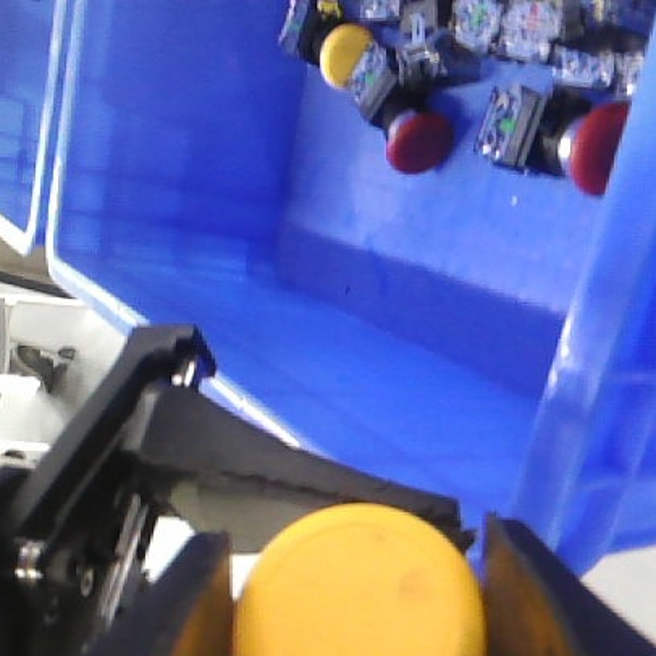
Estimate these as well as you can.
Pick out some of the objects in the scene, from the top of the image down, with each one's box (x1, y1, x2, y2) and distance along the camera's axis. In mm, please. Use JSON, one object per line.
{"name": "yellow round button", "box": [320, 23, 373, 89], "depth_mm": 483}
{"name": "gray terminal block", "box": [397, 29, 481, 92], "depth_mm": 415}
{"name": "gray terminal block", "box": [347, 40, 397, 123], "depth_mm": 455}
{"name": "gray terminal block", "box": [549, 47, 617, 90], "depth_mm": 342}
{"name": "gray terminal block", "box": [475, 86, 548, 170], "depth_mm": 379}
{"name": "red round button", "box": [386, 113, 454, 175], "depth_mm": 436}

